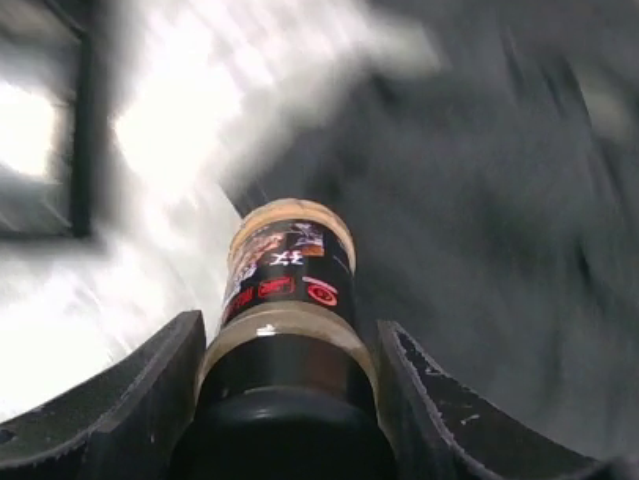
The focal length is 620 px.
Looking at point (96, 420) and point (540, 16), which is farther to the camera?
point (540, 16)

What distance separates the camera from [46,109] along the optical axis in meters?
0.323

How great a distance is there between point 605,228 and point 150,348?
11.14 inches

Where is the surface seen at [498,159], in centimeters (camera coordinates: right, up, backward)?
(8.9, 4.0, -31.0)

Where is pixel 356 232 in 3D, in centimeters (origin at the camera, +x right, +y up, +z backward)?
(1.8, 0.4, -30.7)

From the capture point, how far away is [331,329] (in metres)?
0.123

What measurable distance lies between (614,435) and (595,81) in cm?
20.6

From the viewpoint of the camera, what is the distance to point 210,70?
0.341 meters

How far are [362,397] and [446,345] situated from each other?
0.756ft

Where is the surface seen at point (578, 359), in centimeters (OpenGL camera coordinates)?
(14.7, -6.8, -34.6)

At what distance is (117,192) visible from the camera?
33.3cm

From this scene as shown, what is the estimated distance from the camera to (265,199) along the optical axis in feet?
1.029

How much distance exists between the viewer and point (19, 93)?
1.050 ft

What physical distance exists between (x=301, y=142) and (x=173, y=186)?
0.082 meters

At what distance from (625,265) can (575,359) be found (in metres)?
0.060

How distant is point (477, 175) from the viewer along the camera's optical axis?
0.306 meters

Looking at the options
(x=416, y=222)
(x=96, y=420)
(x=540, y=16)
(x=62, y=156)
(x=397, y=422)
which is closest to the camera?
(x=96, y=420)

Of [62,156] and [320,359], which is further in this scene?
[62,156]

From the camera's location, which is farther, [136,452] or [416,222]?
[416,222]

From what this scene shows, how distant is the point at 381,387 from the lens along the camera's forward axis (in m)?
0.129

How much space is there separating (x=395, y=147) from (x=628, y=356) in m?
0.189

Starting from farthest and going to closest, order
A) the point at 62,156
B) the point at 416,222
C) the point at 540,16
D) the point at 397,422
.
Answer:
1. the point at 540,16
2. the point at 62,156
3. the point at 416,222
4. the point at 397,422

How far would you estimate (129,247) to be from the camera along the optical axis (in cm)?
33.5
